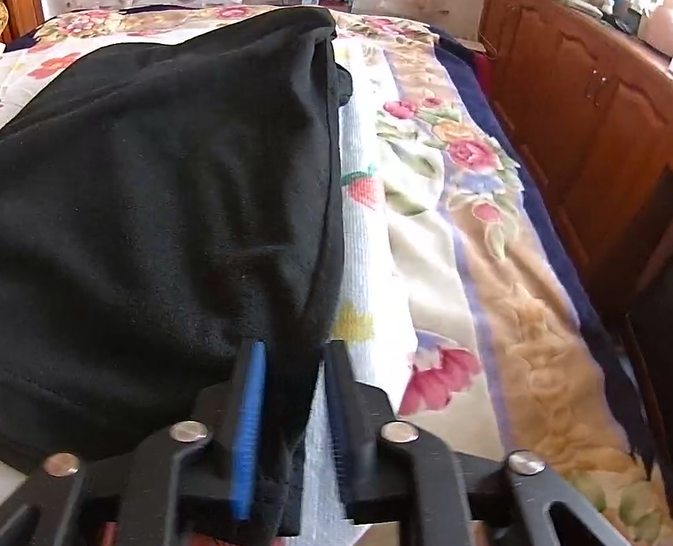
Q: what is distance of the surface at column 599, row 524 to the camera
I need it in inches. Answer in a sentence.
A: The estimated depth of the surface at column 599, row 524 from the camera is 2.1 in.
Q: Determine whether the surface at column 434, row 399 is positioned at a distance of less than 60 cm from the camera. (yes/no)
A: Yes.
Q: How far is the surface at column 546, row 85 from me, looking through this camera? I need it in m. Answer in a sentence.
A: Relative to the camera, the surface at column 546, row 85 sits at a depth of 1.273 m.
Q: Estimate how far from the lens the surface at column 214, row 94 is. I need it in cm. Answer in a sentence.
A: The surface at column 214, row 94 is at a depth of 21.3 cm.
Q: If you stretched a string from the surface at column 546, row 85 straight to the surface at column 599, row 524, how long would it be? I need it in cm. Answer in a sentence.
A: The distance separating the surface at column 546, row 85 and the surface at column 599, row 524 is roughly 159.1 cm.
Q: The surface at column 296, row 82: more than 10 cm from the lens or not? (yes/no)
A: Yes.
